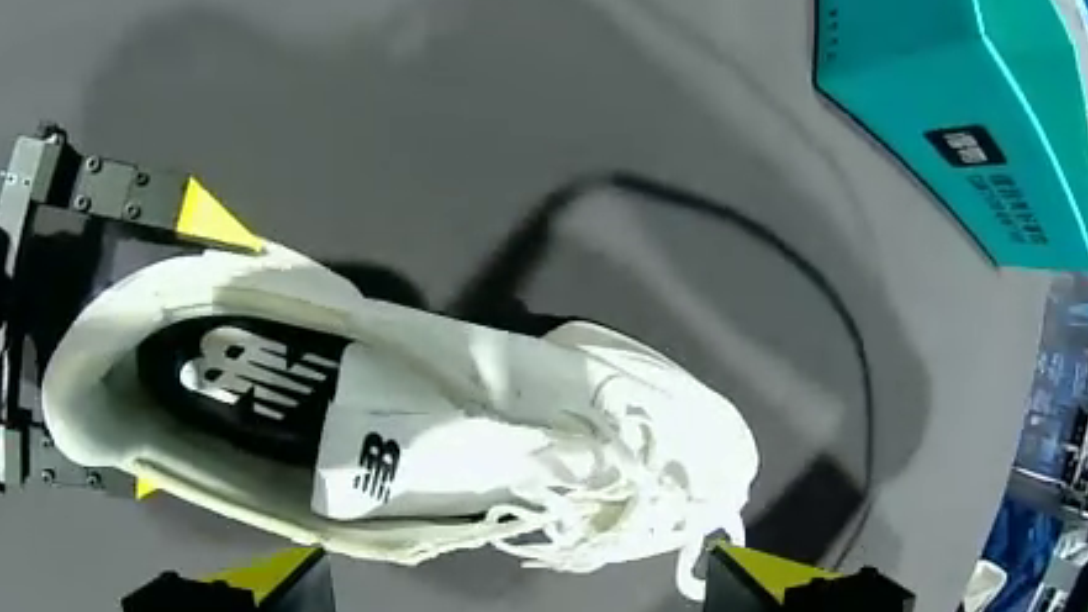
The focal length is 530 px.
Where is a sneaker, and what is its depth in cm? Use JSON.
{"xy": [341, 420], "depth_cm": 13.4}
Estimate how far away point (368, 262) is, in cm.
22.2
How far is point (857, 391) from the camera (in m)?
0.330
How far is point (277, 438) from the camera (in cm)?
18.5
